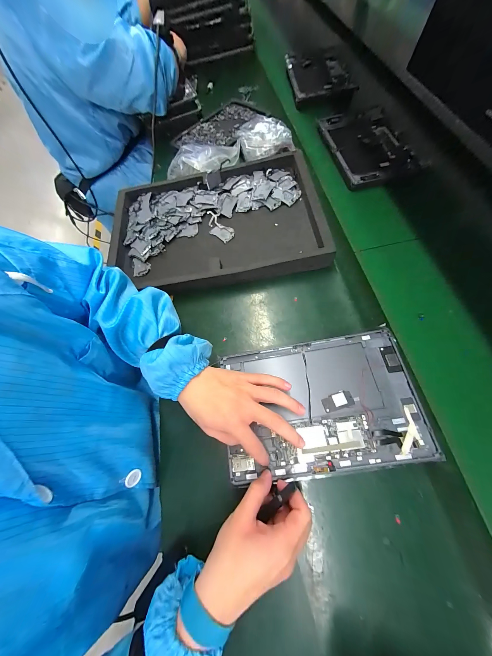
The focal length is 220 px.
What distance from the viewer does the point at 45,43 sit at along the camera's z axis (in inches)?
18.22

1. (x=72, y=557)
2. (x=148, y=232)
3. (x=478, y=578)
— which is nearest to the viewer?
(x=72, y=557)

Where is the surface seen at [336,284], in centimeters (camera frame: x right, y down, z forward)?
(16.1, -7.7, 39.2)

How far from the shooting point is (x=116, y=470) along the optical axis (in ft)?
0.811

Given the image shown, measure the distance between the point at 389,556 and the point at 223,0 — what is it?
1.258 meters

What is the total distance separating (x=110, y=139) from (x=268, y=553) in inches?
37.68

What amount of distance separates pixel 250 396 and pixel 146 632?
0.701ft

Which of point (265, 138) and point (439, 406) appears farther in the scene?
point (265, 138)

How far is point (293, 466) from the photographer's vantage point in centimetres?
27.3

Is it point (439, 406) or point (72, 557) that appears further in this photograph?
point (439, 406)

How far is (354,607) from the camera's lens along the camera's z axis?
242mm

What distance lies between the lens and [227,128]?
0.591 metres

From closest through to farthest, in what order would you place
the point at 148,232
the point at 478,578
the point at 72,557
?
the point at 72,557, the point at 478,578, the point at 148,232

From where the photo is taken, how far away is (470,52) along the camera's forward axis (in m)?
0.438

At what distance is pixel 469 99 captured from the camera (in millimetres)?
480

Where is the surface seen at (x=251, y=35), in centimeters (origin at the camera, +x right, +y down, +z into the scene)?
(1.8, -92.5, 69.1)

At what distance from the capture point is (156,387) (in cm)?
25.4

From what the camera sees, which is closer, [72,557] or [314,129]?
[72,557]

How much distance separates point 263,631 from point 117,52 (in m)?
1.044

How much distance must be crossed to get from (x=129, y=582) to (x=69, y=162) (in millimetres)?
997

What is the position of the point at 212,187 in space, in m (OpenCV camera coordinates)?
(-0.073, -0.311, 0.483)

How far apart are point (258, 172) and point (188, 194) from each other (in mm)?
163

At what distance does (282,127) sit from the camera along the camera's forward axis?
1.610 feet
